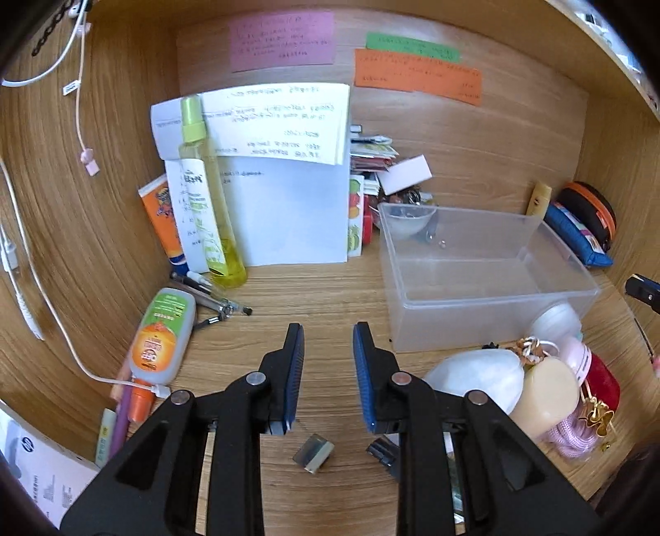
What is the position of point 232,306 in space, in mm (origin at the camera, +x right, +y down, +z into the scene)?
(-105, 43, 258)

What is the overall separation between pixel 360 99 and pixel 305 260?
0.798ft

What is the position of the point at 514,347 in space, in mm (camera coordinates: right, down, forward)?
(140, 62, 149)

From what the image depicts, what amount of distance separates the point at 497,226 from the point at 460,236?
0.058 meters

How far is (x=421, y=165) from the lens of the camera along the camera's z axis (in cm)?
30.3

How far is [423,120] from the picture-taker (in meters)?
0.323

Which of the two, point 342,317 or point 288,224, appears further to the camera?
point 288,224

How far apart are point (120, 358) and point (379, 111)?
45.1 centimetres

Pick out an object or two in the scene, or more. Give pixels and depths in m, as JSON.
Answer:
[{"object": "small flat tile", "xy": [313, 451], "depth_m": 0.128}, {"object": "bin", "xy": [486, 283], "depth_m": 0.286}]

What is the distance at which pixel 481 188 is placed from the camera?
1.287 ft

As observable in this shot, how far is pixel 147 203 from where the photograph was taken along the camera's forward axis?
222mm

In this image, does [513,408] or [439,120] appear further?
[439,120]

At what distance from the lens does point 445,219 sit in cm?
29.9

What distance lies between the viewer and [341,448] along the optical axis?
0.154 metres

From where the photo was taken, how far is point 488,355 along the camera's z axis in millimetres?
127

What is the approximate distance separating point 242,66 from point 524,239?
489mm

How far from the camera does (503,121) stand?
1.011 ft

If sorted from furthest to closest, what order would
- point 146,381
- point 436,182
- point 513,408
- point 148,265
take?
point 436,182 > point 148,265 > point 146,381 > point 513,408
